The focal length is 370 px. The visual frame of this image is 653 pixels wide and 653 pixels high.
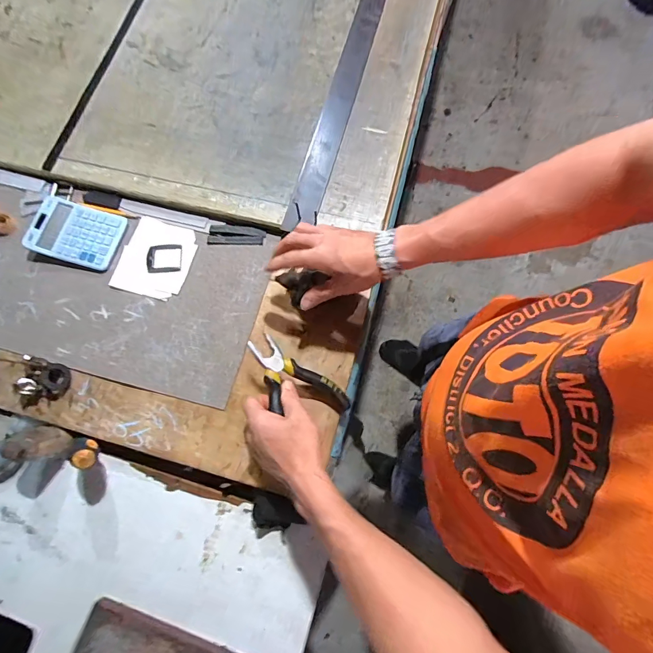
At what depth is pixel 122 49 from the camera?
0.697 metres

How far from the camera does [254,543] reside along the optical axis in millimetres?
514

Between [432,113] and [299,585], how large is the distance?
5.738 feet

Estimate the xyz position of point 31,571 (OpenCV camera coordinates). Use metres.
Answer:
(-0.403, 0.335, 0.510)

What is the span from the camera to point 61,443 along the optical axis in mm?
515

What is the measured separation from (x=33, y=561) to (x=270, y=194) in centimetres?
62.5

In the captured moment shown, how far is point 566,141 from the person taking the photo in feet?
5.039

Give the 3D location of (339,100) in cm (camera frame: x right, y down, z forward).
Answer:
(2.3, -38.6, 63.8)

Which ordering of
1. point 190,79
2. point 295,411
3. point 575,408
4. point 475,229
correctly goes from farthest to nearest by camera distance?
point 190,79 > point 295,411 > point 475,229 > point 575,408

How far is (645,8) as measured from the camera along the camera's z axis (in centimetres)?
168.9

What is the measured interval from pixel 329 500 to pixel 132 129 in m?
0.672

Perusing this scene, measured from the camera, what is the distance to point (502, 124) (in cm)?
158.9

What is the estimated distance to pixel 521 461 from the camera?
0.918ft

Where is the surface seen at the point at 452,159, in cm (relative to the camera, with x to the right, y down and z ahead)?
(52.0, -69.1, 154.2)

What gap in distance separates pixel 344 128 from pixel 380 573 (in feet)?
2.032

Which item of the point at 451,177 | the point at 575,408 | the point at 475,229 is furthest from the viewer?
the point at 451,177

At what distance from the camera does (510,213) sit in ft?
1.182

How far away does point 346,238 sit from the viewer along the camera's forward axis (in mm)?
442

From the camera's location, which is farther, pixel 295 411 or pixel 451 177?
pixel 451 177

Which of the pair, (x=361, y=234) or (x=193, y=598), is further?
(x=193, y=598)

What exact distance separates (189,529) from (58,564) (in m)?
0.180

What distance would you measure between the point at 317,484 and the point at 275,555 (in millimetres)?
196

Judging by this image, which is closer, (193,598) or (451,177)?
(193,598)
